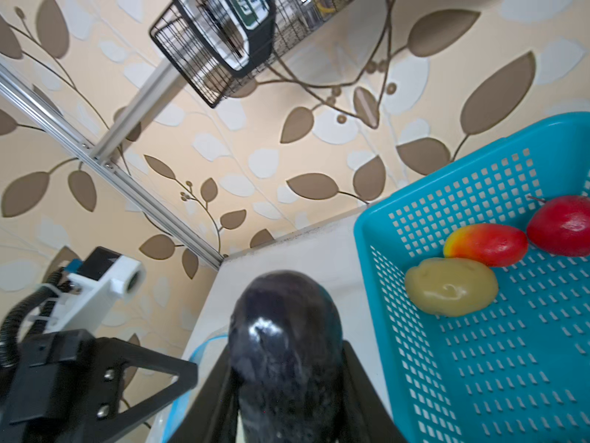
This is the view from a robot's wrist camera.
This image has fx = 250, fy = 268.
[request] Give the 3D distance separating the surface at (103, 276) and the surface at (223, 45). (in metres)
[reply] About 0.246 m.
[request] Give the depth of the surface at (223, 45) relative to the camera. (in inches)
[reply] About 10.2 in.
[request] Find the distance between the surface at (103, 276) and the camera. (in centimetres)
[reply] About 21.9 cm.
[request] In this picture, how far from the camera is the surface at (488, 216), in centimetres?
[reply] About 33.4 cm.
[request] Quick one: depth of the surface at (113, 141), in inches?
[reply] About 21.2 in.
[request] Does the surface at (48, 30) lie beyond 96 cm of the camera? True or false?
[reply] False.
